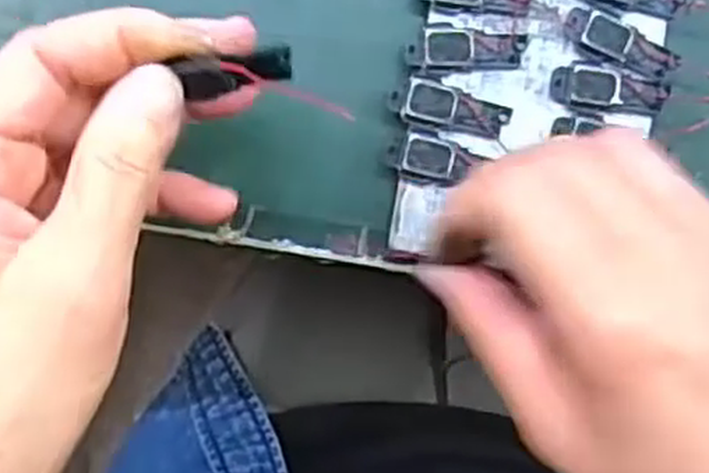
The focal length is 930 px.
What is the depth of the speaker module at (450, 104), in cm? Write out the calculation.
Endpoints: (391, 94), (508, 121)
True span ≈ 4.0 cm
Apparent span = √((508 - 391)² + (121 - 94)²) = 120 px
Distance = focal length × true span / apparent span = 930 × 4.0 / 120 = 31.0 cm
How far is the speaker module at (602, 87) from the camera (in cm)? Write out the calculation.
Endpoints: (550, 78), (663, 103)
True span ≈ 3.9 cm
Apparent span = √((663 - 550)² + (103 - 78)²) = 116 px
Distance = focal length × true span / apparent span = 930 × 3.9 / 116 = 31.3 cm
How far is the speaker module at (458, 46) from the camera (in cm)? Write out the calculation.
Endpoints: (407, 48), (526, 48)
True span ≈ 3.9 cm
Apparent span = 526 - 407 = 119 px
Distance = focal length × true span / apparent span = 930 × 3.9 / 119 = 30.5 cm
